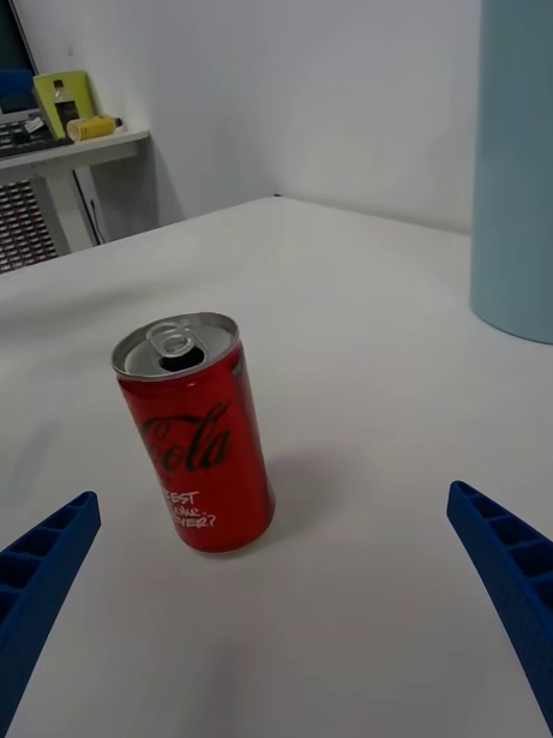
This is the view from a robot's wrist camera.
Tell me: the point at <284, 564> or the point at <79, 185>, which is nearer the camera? The point at <284, 564>
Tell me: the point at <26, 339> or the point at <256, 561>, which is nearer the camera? The point at <256, 561>
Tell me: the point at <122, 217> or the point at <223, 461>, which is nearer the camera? The point at <223, 461>
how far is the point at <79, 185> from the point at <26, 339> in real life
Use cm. 277.5 centimetres
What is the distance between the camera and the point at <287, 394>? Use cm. 33.0 centimetres
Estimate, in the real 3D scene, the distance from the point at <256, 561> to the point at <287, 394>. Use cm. 13.4 centimetres
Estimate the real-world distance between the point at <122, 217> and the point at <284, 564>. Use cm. 228.6 centimetres
